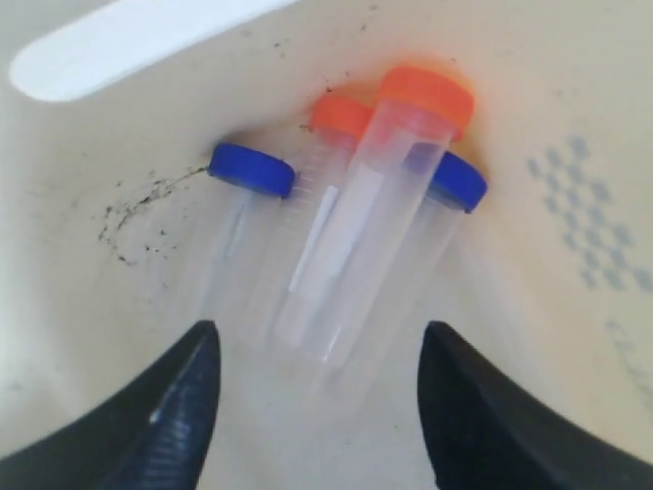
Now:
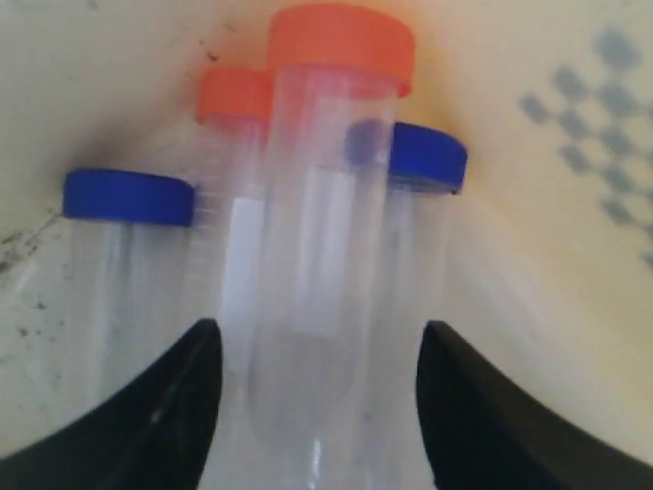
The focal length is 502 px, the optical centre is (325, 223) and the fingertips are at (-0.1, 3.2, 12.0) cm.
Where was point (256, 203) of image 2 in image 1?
[337, 191]
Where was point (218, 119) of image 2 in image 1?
[323, 131]
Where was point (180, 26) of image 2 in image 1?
[315, 69]
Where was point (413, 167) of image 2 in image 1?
[447, 186]
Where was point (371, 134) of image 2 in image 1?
[426, 158]
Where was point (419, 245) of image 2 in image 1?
[429, 242]
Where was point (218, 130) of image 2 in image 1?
[323, 137]
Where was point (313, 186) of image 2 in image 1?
[380, 186]
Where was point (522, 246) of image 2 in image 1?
[511, 260]
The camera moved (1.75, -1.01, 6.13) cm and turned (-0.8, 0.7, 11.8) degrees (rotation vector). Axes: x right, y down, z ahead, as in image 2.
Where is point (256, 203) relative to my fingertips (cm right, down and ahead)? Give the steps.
Same point in image 1: (337, 191)
Lens distortion: small
Without the rotation = (337, 191) rotated by (0.8, -0.7, -11.8) degrees = (323, 183)
Disparity in x = 323 - 256 = 67 px
Pixels from centre = 323 - 325 = -2 px
Depth = (focal length * move right - pixels from centre * move ahead) / disparity = (502 * 1.75 - (-2) * 6.13) / 67 = (878.5 - (-12.26)) / 67 = 890.76 / 67 = 13.3 cm
Right of the camera = (x - centre x) * depth / focal length = (256 - 325) * 13.3 / 502 = -1.8 cm
Down from the camera = (y - centre y) * depth / focal length = (203 - 223) * 13.3 / 502 = -0.5 cm
From the fingertips = (right, down, depth) - fingertips = (-1.8, -0.5, 13.3) - (-0.1, 3.2, 12.0) = (-1.7, -3.7, 1.3) cm
Between the fingers? no
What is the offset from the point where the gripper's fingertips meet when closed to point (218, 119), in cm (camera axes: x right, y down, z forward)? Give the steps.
Same point in image 1: (323, 131)
Lens distortion: small
Without the rotation = (323, 131) rotated by (0.8, -0.7, -11.8) degrees = (297, 127)
Disparity in x = 297 - 218 = 79 px
Pixels from centre = 297 - 325 = -28 px
Depth = (focal length * move right - pixels from centre * move ahead) / disparity = (502 * 1.75 - (-28) * 6.13) / 79 = (878.5 - (-171.64)) / 79 = 1050.14 / 79 = 13.3 cm
Right of the camera = (x - centre x) * depth / focal length = (218 - 325) * 13.3 / 502 = -2.8 cm
Down from the camera = (y - centre y) * depth / focal length = (119 - 223) * 13.3 / 502 = -2.8 cm
From the fingertips = (right, down, depth) - fingertips = (-2.8, -2.8, 13.3) - (-0.1, 3.2, 12.0) = (-2.7, -6.0, 1.3) cm
Between the fingers? no
